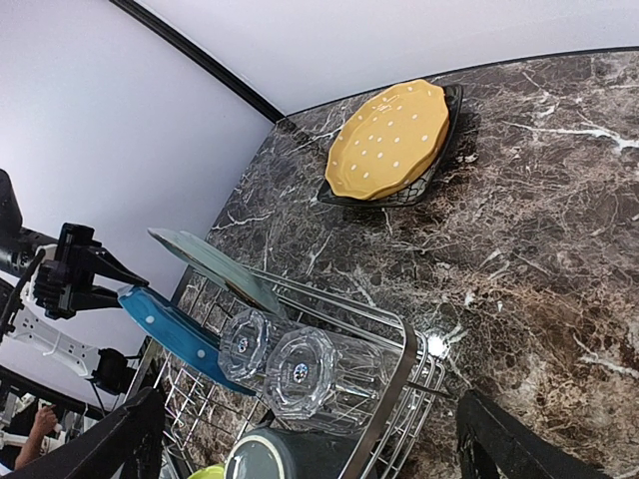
Q: Checking: how far is the point at (x=287, y=278) from the black floral plate seen at (x=410, y=192) in centimeters? No need to be exact.
A: About 22 cm apart.
Q: Checking: how far is the point at (x=86, y=437) from the point at (x=588, y=239) in centimeters? No need to be exact.
A: About 32 cm apart.
Q: Checking: how far is the point at (x=454, y=315) from the point at (x=204, y=420) in centimeters? No need to be exact.
A: About 40 cm apart.
Q: Checking: how far is the point at (x=386, y=183) from the point at (x=81, y=29) in centimeters? No need to be exact.
A: About 86 cm apart.
Q: Estimate how far from the lens the black floral plate seen at (x=410, y=192) is. Measure in centimeters. No need to be exact.
A: It's about 37 cm away.
Q: Say which is more distant from the camera: the point at (x=386, y=183) or the point at (x=86, y=437).
A: That would be the point at (x=386, y=183).
Q: How far from the camera would you say the point at (x=204, y=420) is in centimeters? No need to be exact.
A: Roughly 46 cm from the viewpoint.
